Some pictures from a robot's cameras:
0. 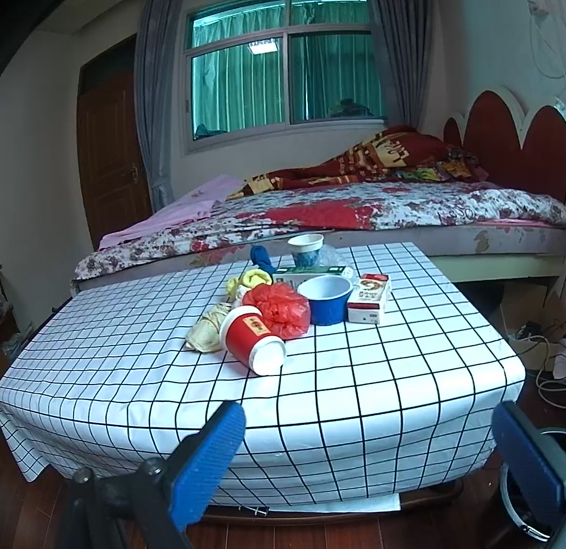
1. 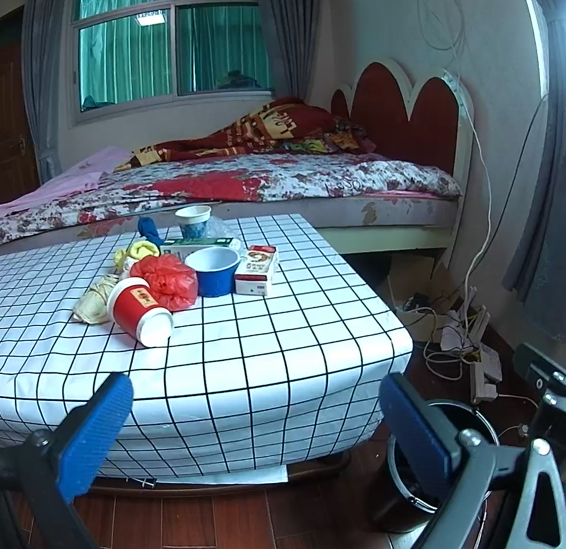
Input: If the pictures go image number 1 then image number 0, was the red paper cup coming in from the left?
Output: Yes.
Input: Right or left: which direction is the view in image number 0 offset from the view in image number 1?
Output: Left.
